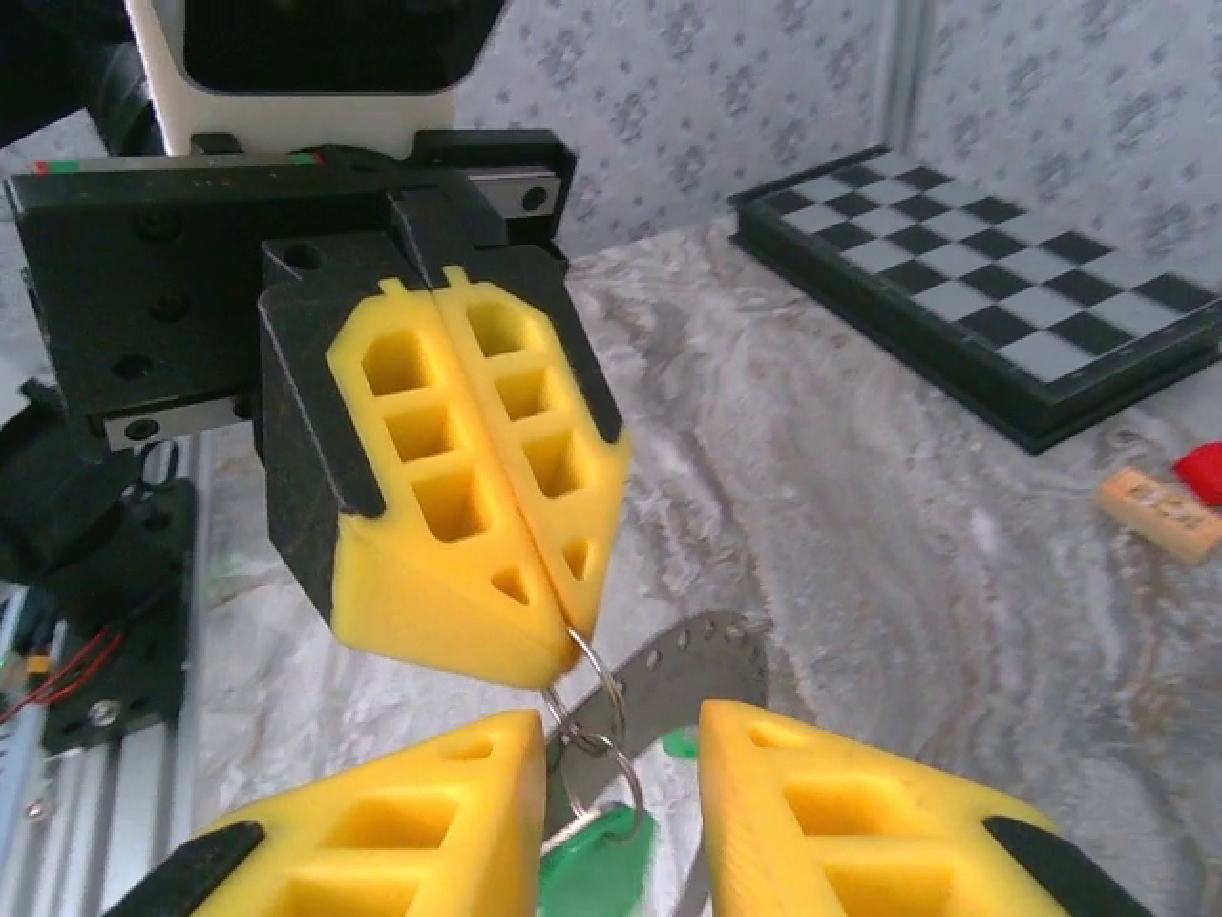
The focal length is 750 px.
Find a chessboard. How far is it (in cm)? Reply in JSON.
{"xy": [1051, 329], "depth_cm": 49.3}
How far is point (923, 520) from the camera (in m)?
0.443
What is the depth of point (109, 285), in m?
0.112
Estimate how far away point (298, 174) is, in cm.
12.4
